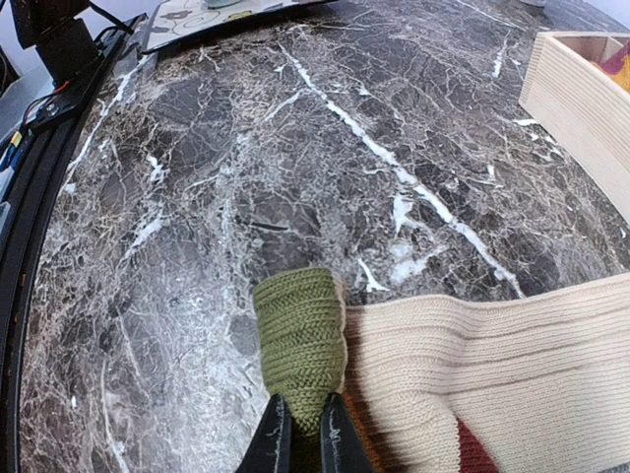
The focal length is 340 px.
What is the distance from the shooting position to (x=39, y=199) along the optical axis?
192 millimetres

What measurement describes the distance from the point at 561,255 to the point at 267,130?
0.167 metres

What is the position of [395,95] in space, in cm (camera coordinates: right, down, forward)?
(5.6, -8.8, 19.3)

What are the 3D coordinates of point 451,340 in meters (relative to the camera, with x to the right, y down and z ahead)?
(0.048, 0.034, 0.101)

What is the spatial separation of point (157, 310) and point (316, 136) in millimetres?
120

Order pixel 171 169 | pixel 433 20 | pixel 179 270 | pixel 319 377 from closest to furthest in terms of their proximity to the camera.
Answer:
pixel 319 377 < pixel 179 270 < pixel 171 169 < pixel 433 20

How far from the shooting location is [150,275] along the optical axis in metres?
0.143

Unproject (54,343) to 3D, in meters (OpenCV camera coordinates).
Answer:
(-0.123, 0.052, 0.128)

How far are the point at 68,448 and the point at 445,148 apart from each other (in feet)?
0.757

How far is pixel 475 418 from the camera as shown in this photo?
9.3cm

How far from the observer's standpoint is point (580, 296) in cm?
10.5

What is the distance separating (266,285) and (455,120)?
0.147 m

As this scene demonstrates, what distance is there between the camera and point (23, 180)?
0.210 metres

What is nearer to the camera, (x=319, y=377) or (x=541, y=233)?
(x=319, y=377)

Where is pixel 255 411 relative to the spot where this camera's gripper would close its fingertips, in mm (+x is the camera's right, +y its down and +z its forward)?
(-18, 9, 12)

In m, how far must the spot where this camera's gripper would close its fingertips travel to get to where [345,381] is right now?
0.014

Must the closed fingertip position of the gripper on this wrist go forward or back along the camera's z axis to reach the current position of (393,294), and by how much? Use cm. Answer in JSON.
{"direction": "forward", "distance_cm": 3.0}

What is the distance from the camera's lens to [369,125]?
0.586 feet

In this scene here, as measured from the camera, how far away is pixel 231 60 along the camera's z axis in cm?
24.9

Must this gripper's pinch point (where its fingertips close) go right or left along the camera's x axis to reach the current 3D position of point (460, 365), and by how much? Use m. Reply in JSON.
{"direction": "right", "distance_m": 0.052}

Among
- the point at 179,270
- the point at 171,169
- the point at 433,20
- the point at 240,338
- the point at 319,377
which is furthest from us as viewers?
the point at 433,20

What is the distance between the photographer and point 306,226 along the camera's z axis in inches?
5.76

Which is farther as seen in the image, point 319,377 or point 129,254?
point 129,254

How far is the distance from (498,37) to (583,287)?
0.244 metres

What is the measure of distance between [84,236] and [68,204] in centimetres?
4.0

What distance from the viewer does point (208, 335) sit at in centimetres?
12.4

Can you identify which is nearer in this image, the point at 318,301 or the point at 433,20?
the point at 318,301
